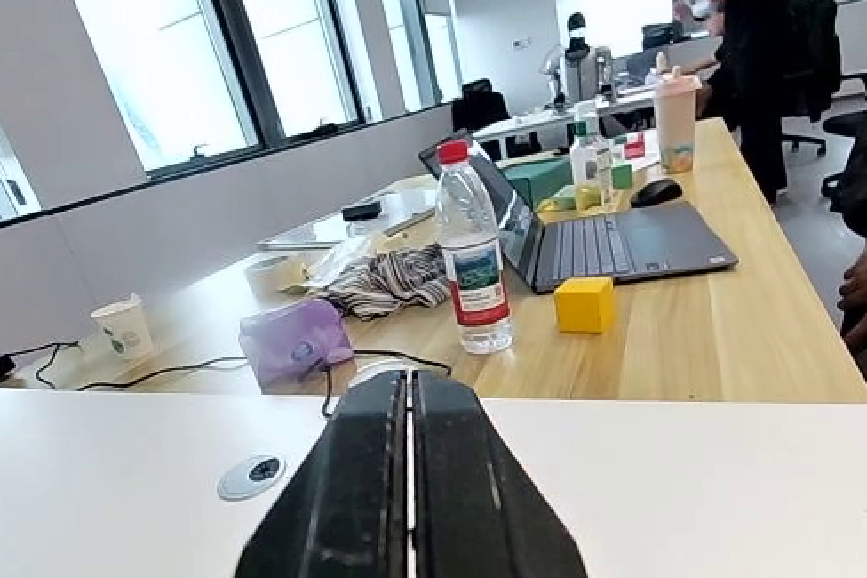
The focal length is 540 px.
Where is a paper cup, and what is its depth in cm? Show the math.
Location: (123, 324)
Opposite edges: (114, 304), (135, 357)
Span in pixels = √((135 - 114)² + (357 - 304)²) = 57 px
Actual span ≈ 8.9 cm
Depth = focal length × actual span / span in pixels = 540 × 8.9 / 57 = 84.3 cm
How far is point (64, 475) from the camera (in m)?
0.543
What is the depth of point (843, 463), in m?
0.322
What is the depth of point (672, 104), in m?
1.125
